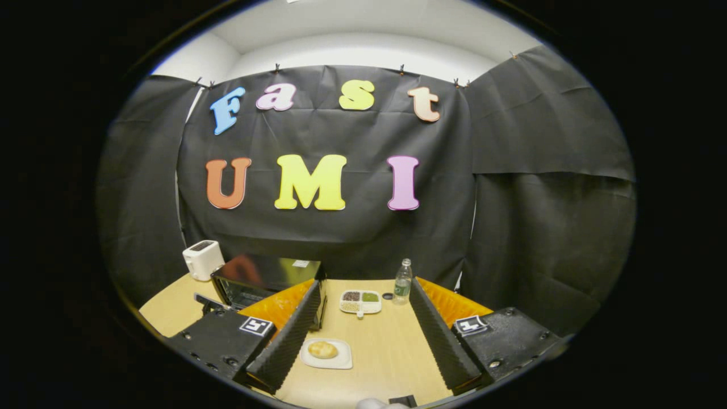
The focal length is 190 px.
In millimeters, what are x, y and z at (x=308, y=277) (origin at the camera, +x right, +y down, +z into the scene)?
(-173, 238, 499)

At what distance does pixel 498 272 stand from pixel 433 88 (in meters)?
1.24

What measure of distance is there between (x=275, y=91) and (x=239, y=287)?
1.12m

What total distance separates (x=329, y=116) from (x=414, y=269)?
1037 millimetres

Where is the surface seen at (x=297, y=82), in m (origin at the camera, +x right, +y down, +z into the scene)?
(-0.380, -0.807, 0.719)

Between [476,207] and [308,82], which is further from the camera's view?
[476,207]

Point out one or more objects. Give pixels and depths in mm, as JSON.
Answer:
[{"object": "small dark cap", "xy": [387, 295], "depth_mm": 695}]

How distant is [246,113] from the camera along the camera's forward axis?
683 millimetres

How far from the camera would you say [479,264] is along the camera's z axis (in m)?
0.85

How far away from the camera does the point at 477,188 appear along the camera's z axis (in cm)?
90.2

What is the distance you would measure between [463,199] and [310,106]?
1009mm

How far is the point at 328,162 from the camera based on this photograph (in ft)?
2.70

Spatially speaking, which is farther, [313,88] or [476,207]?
[476,207]

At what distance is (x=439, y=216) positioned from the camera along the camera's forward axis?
925mm

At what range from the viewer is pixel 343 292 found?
27.53 inches

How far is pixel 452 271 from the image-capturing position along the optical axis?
991 mm

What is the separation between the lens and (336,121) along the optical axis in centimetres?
79.2

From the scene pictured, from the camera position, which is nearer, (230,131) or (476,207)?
(230,131)
